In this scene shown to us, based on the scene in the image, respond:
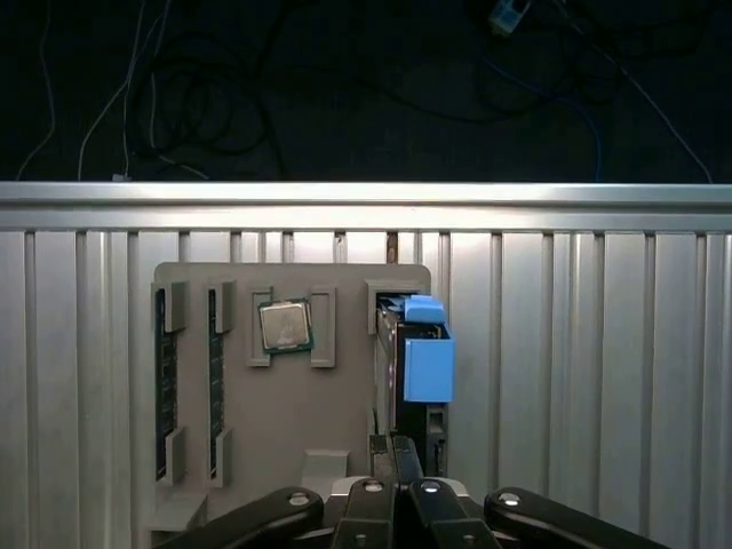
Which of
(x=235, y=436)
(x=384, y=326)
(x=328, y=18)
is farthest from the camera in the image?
(x=328, y=18)

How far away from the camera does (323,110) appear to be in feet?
3.816

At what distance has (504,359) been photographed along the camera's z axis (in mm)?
348

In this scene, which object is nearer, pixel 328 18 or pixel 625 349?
pixel 625 349

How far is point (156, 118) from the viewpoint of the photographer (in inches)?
46.50

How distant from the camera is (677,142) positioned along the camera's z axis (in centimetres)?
116.0

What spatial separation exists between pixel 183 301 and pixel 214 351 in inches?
1.77

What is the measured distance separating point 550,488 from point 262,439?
227mm

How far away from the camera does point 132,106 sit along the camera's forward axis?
1.184 m

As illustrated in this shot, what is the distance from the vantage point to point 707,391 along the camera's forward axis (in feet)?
1.140

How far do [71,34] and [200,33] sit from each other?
35.1 centimetres

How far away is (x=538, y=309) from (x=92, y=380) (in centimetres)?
35.0

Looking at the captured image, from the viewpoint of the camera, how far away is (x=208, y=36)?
3.825 feet

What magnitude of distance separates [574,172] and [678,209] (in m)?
0.899

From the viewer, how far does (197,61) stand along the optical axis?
117.0cm

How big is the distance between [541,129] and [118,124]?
111.1 centimetres

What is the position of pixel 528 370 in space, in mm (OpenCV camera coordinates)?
(126, 69, 348)

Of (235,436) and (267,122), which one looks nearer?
(235,436)

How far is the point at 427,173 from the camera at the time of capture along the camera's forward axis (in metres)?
1.166

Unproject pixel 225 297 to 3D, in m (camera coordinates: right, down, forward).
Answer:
(-0.100, 0.012, 0.321)

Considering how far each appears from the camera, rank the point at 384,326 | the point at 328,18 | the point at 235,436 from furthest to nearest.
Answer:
the point at 328,18 → the point at 235,436 → the point at 384,326

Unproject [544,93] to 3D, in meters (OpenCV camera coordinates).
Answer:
(0.462, -0.484, 1.159)
